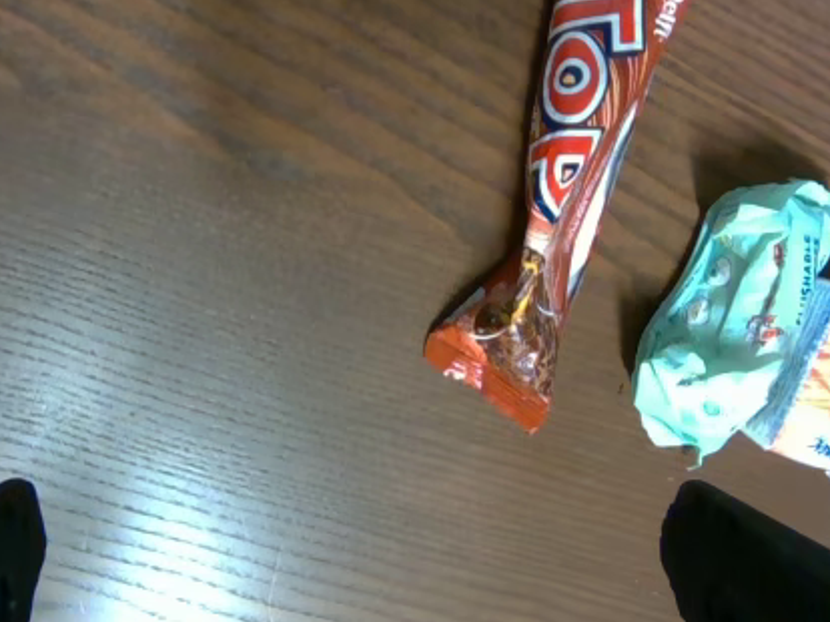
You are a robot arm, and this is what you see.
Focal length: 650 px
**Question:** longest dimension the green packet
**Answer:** 10.9 centimetres

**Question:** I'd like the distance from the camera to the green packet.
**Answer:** 24.1 centimetres

